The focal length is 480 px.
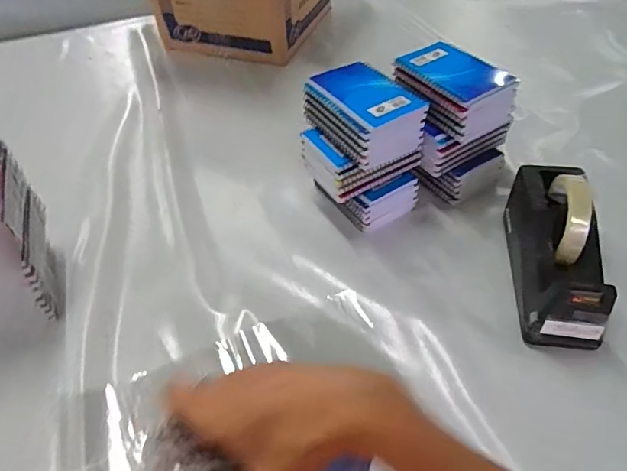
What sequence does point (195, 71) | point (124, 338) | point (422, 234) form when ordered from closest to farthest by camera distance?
point (124, 338) < point (422, 234) < point (195, 71)

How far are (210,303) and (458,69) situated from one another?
0.42 metres

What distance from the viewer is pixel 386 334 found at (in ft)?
1.67

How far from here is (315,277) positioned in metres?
0.58

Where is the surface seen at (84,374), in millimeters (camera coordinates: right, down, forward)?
(-240, 145, 508)

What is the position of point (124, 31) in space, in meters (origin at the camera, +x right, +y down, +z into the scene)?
(-0.433, -0.469, 1.113)

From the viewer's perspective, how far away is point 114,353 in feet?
1.72

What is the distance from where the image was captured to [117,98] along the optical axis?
3.086 ft

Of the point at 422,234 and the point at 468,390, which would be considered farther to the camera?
the point at 422,234

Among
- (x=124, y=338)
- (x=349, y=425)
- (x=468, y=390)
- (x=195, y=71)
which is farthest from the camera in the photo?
(x=195, y=71)

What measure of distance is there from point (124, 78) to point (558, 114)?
0.82m

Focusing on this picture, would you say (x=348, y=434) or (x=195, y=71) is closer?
(x=348, y=434)

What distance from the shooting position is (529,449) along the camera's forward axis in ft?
1.48

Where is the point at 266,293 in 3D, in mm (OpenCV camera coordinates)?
(-56, 68, 567)

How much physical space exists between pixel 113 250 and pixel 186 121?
1.053 feet

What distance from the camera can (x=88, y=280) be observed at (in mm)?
608

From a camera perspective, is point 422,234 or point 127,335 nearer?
point 127,335

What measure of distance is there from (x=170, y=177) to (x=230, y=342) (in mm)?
312

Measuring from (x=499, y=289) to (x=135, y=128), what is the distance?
65.5 centimetres

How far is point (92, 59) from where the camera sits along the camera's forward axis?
1.04 metres

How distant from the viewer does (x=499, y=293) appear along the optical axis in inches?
21.98

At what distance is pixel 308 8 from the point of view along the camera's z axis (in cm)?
101.2

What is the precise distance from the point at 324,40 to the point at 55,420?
3.014 ft
